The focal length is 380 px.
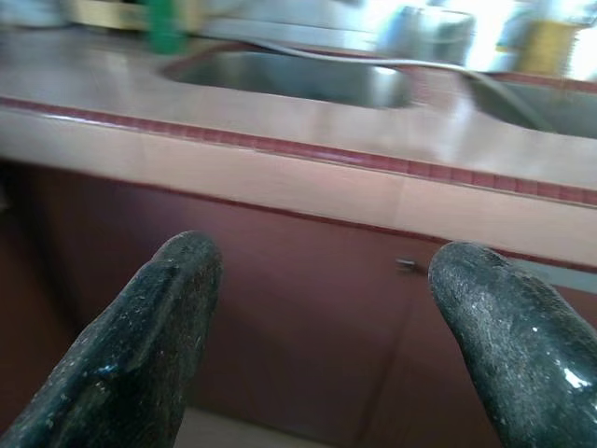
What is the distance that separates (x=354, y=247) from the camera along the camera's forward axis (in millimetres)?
467

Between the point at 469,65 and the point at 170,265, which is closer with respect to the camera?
the point at 170,265

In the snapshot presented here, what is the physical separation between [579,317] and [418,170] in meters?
0.293

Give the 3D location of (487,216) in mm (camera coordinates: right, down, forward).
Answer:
(171, -5, 343)

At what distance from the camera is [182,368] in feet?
0.238

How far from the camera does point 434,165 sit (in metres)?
0.348

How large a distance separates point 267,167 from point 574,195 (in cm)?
27.6

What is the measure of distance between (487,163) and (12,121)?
51.3 centimetres

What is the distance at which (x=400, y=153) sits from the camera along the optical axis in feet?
1.192

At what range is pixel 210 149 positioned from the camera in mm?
379

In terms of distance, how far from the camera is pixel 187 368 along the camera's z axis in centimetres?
7.6

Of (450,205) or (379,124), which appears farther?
(379,124)

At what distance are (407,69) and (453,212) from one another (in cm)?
46.7

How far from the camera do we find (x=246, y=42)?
80.0 cm

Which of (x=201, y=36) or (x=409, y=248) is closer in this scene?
(x=409, y=248)

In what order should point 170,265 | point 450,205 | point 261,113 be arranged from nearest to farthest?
point 170,265
point 450,205
point 261,113

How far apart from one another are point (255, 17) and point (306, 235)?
1.972 feet

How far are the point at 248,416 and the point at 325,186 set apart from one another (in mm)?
693

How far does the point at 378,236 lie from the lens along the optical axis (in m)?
0.449

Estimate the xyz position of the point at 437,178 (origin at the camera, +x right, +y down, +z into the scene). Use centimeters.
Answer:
(12.3, -3.9, 33.9)

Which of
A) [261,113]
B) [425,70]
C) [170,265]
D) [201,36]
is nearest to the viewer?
[170,265]

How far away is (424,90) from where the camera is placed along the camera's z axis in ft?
1.880

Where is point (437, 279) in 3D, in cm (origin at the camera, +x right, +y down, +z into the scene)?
(3.6, 1.5, 9.8)
